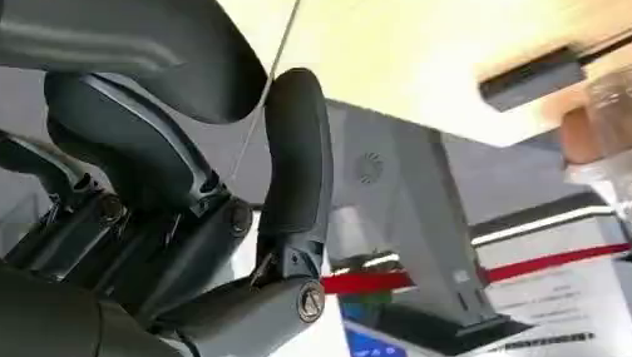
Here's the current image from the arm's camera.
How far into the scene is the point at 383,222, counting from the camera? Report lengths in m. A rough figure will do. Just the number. 1.51
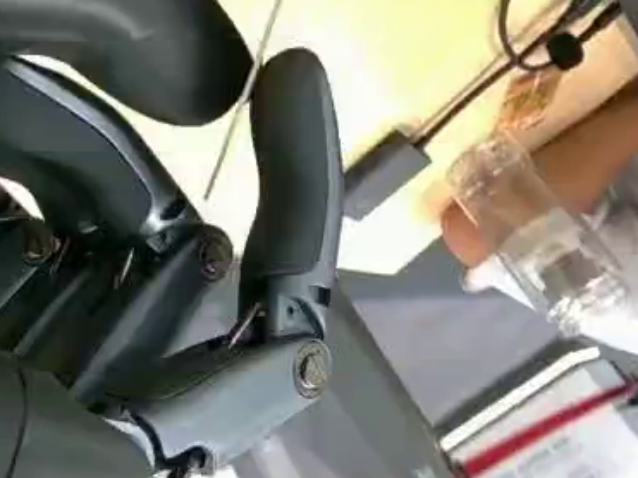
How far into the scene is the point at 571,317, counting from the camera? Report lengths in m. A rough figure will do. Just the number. 0.54
